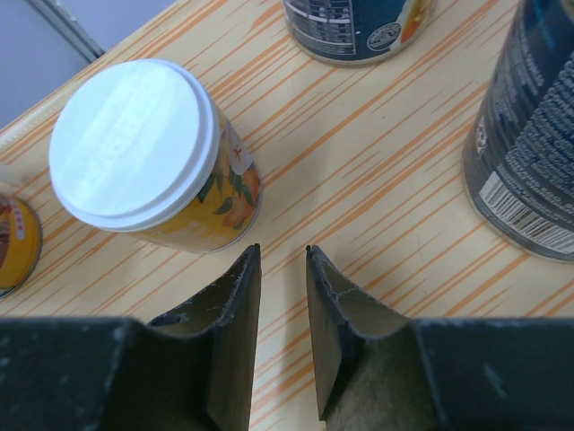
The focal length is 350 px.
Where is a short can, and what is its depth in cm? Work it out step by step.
Location: (21, 231)
Opposite edges: (21, 200), (21, 285)
Size in pixels = 285 - 200 = 85 px
True size: about 4.9 cm
Depth = focal length * true size / size in pixels = 350 * 4.9 / 85 = 20.2 cm
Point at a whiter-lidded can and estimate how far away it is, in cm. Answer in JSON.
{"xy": [339, 31], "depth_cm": 16.7}
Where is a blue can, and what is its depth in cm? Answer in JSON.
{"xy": [518, 145], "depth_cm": 9.8}
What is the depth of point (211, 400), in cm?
6.2
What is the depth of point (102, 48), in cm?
69.9
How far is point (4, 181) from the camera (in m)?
0.194
